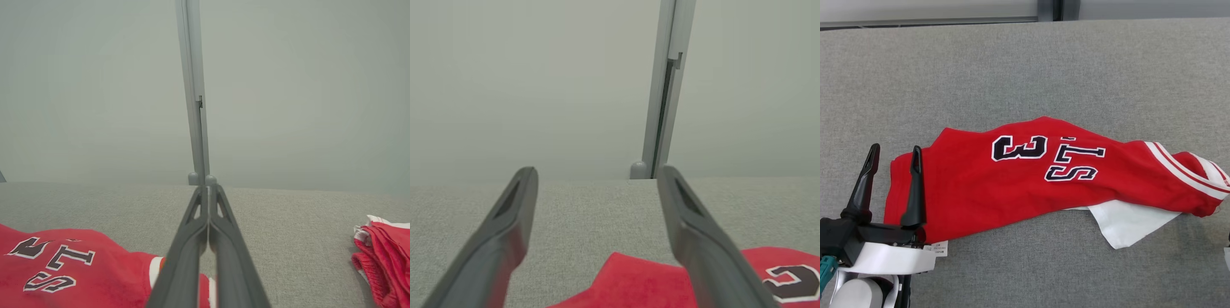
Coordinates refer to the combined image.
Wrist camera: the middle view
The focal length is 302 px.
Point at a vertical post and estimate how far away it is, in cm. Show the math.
Pixel: (669, 48)
Opposite edges: (654, 46), (688, 51)
Size in pixels = √((688 − 654)² + (51 − 46)²) = 34 px
Physical size ≈ 7.0 cm
Depth = focal length × physical size ÷ size in pixels = 302 × 7.0 ÷ 34 = 62.2 cm
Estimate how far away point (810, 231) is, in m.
0.32
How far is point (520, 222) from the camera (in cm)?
8.1
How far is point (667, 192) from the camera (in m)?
0.10
